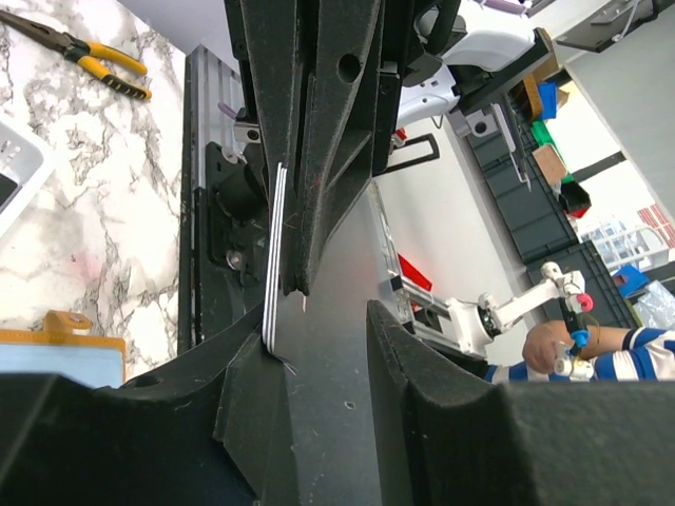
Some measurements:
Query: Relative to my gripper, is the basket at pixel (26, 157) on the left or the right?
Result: Left.
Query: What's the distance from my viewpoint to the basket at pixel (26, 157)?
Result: 0.338 m.
